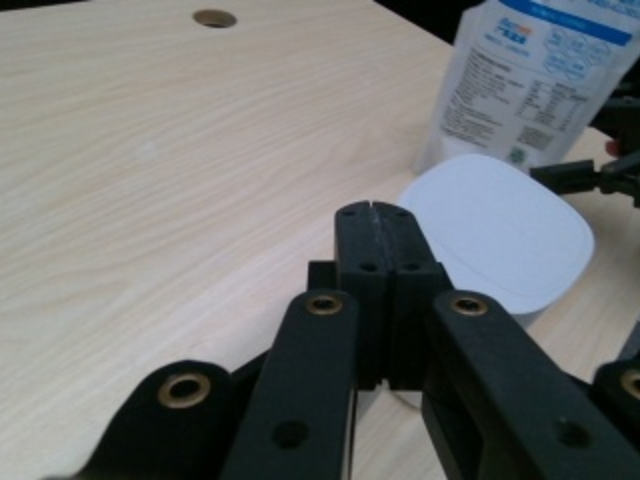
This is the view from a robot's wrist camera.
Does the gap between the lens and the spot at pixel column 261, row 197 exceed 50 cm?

no

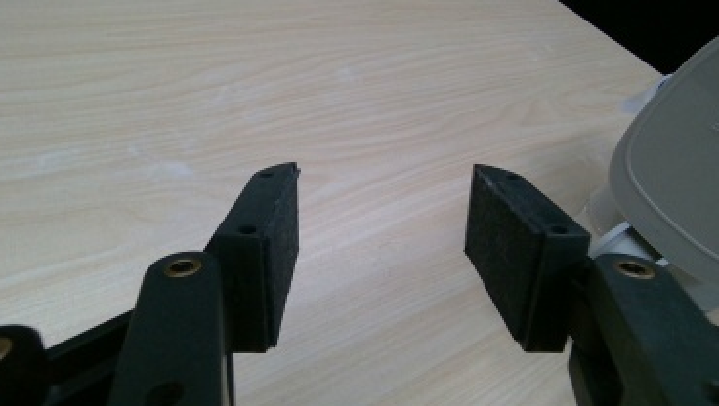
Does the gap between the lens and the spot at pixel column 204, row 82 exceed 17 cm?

yes

